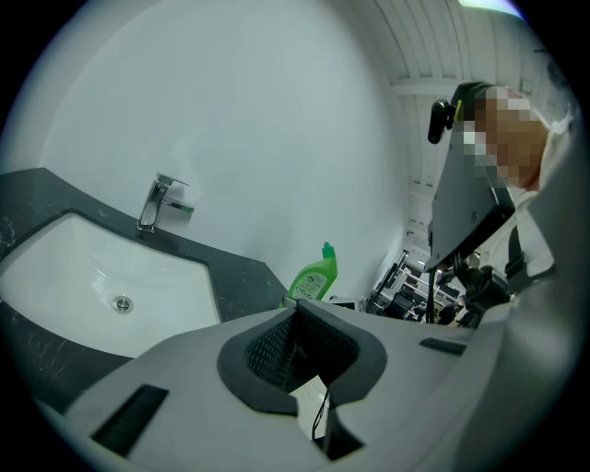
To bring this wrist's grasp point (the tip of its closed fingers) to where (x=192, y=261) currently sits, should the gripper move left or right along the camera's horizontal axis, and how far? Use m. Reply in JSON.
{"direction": "left", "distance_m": 0.314}

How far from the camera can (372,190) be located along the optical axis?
1124 millimetres

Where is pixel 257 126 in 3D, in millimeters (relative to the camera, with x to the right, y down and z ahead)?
(-140, -392, 422)

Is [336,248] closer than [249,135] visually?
No

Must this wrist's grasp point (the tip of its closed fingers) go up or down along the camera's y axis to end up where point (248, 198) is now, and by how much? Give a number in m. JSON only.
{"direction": "up", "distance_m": 0.194}

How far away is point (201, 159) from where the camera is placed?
36.3 cm

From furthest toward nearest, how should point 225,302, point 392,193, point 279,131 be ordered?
point 392,193
point 279,131
point 225,302

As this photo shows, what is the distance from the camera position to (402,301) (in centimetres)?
247.3

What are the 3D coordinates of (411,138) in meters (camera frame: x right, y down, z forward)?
(1.522, -1.270, 1.303)

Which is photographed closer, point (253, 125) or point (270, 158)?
point (253, 125)

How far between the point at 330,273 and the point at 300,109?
2.148ft

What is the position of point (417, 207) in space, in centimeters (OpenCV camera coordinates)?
(273.0, -60.6, 254.3)

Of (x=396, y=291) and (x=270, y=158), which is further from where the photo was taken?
(x=396, y=291)

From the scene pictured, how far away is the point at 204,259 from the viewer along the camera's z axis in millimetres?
383

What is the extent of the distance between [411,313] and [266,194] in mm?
3996

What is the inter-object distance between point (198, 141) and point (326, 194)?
0.66 m

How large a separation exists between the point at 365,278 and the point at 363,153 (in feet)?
6.14

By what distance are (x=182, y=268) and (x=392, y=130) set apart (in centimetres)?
180.7

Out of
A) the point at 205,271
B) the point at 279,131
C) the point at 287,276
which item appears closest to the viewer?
the point at 205,271

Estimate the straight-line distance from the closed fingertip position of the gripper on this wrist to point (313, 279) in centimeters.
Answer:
23.2

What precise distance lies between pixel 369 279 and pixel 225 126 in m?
2.71

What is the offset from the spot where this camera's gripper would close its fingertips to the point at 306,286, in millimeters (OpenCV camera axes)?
(17, 76, 225)

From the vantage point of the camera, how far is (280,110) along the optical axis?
0.44m

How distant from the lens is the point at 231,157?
41.9 cm

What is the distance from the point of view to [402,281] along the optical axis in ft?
9.98

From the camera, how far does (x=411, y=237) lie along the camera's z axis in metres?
3.85

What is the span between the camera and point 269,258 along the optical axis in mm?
695
